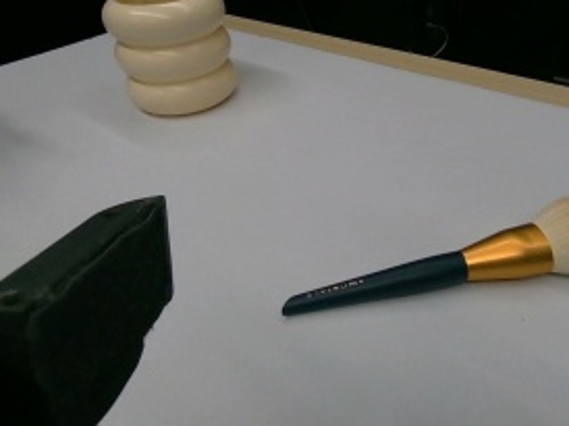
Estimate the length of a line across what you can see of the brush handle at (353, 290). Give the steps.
Physical size ≈ 9.4 cm
Edge pixels: (286, 305), (464, 266)
Apparent size = √((464 - 286)² + (305 - 266)²) = 182 px
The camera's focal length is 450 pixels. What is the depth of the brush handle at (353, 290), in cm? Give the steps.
Depth = focal length × physical size / apparent size = 450 × 9.4 / 182 = 23.2 cm
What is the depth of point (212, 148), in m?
0.365
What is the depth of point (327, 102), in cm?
42.5
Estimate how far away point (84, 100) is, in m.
0.447
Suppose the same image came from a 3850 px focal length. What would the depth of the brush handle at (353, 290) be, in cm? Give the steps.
Depth = focal length × physical size / apparent size = 3850 × 9.4 / 182 = 198.8 cm
